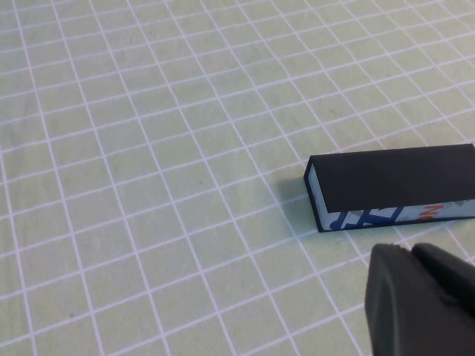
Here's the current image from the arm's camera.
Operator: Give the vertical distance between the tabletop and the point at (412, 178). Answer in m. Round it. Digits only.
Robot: 0.04
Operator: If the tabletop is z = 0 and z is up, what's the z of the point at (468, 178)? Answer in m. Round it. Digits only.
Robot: 0.04
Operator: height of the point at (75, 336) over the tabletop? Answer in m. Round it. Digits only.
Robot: 0.00
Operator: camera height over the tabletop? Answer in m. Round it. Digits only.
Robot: 0.38
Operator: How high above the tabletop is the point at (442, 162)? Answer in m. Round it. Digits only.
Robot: 0.04
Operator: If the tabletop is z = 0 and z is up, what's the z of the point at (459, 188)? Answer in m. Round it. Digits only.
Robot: 0.04
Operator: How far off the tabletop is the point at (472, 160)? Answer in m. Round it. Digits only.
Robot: 0.04
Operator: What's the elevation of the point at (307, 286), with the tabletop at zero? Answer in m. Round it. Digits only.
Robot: 0.00
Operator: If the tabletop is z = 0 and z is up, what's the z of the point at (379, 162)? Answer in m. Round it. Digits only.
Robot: 0.04
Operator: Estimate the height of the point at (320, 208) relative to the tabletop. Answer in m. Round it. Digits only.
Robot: 0.02
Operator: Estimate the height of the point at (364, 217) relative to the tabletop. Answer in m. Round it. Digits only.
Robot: 0.02
